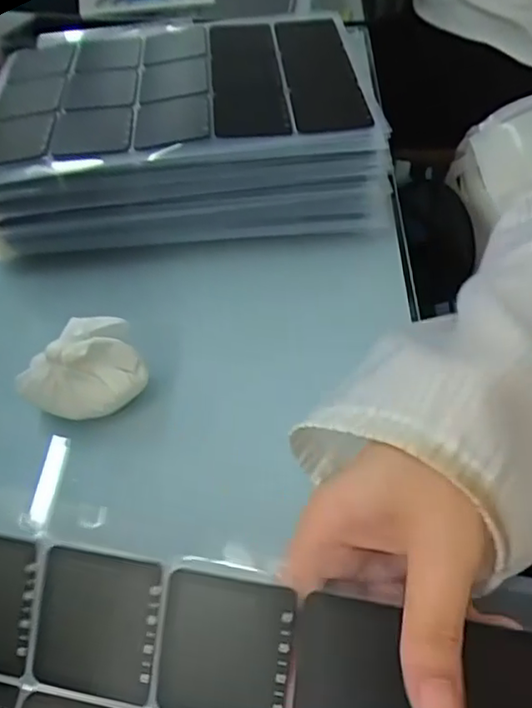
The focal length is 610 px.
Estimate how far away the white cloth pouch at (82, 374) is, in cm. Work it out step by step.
Opposite edges: (16, 377), (149, 376)
Physical size ≈ 7.1 cm
Apparent size = sqrt((149 - 16)^2 + (377 - 376)^2) = 133 px
Depth = focal length * physical size / apparent size = 610 * 7.1 / 133 = 32.6 cm
